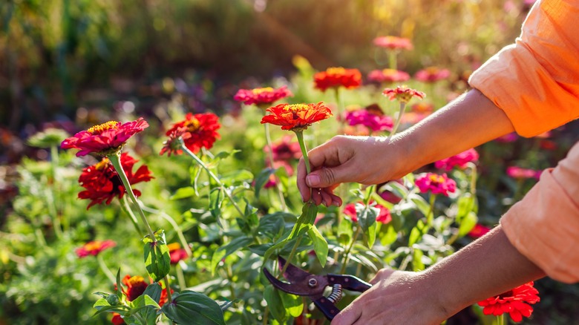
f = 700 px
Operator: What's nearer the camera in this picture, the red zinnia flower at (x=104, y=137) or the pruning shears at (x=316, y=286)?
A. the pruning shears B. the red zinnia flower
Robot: B
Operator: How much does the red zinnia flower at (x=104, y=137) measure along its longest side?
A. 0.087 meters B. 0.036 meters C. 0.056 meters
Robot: A
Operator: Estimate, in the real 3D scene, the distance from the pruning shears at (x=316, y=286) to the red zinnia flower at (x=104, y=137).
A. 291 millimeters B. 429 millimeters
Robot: A
